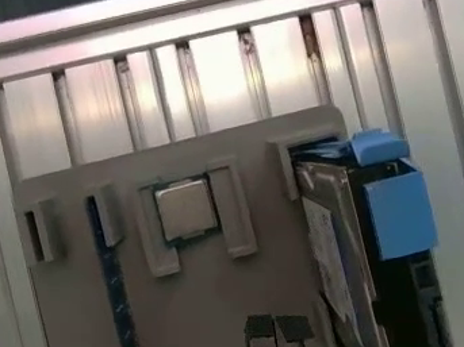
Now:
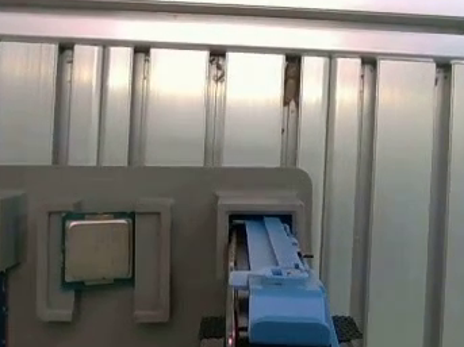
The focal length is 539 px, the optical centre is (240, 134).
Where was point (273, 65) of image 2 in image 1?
[291, 27]
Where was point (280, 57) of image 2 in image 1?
[294, 19]
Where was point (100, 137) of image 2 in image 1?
[167, 120]
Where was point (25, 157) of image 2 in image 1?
[111, 156]
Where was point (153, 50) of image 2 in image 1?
[191, 42]
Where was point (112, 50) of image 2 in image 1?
[158, 51]
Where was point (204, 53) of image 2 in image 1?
[233, 33]
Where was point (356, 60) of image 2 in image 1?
[355, 4]
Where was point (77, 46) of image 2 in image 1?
[128, 56]
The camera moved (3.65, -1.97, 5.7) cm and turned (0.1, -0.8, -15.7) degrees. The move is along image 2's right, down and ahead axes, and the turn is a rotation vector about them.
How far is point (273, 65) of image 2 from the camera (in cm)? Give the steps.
Same point in image 1: (291, 27)
Lens distortion: small
Corrected for the turn = (291, 27) rotated by (-0.1, 0.8, 15.7) degrees = (325, 47)
Shift in x = 325 - 273 = 52 px
Pixels from centre = 325 - 240 = 85 px
Depth = (focal length * move right - pixels from centre * move ahead) / shift = (539 * 3.65 - 85 * 5.7) / 52 = (1967.35 - 484.5) / 52 = 1482.85 / 52 = 28.5 cm
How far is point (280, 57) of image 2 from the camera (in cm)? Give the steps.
Same point in image 1: (294, 19)
Lens distortion: small
Corrected for the turn = (294, 19) rotated by (-0.1, 0.8, 15.7) degrees = (331, 40)
Shift in x = 331 - 280 = 51 px
Pixels from centre = 331 - 240 = 91 px
Depth = (focal length * move right - pixels from centre * move ahead) / shift = (539 * 3.65 - 91 * 5.7) / 51 = (1967.35 - 518.7) / 51 = 1448.65 / 51 = 28.4 cm
